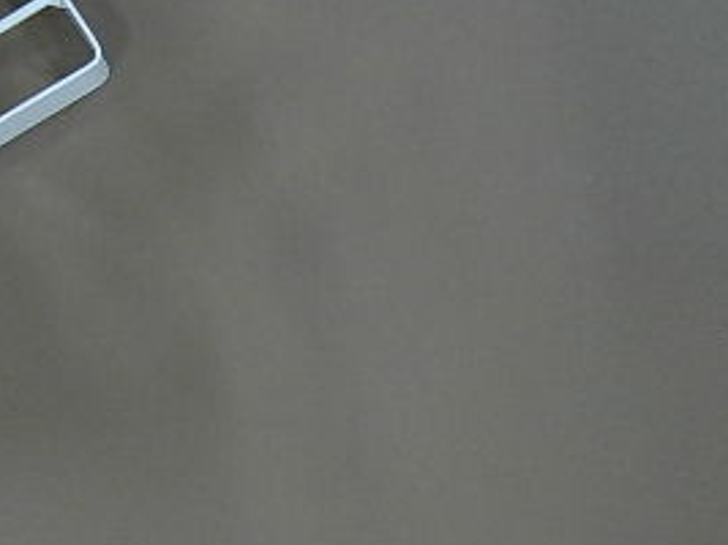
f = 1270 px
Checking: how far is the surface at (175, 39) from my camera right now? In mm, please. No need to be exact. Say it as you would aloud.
three hundred ninety-one millimetres
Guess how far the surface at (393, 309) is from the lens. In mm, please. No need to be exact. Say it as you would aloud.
three hundred seventy-three millimetres
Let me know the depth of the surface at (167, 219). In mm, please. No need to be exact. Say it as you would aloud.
three hundred seventy-seven millimetres
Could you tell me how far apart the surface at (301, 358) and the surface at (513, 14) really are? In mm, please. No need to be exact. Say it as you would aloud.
one hundred twenty-six millimetres
